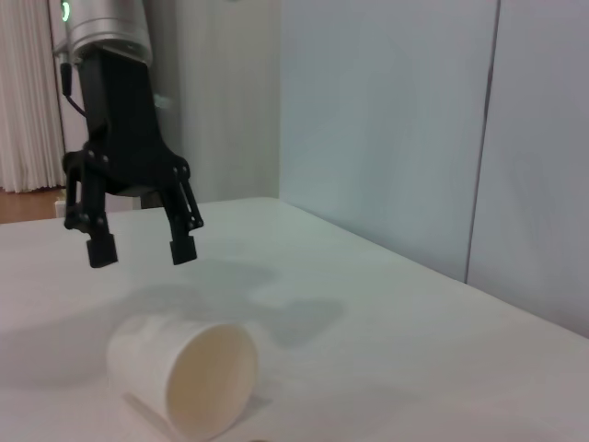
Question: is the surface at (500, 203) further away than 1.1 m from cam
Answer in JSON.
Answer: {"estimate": false}

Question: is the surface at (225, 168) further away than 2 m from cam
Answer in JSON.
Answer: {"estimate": false}

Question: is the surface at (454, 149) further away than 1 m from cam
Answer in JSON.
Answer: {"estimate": false}

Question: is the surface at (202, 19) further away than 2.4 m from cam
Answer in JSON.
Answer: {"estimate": false}

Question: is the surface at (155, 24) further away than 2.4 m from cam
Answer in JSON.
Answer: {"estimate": false}

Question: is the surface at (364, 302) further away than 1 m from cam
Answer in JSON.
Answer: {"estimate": false}

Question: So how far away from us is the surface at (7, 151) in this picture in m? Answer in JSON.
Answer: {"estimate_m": 2.51}

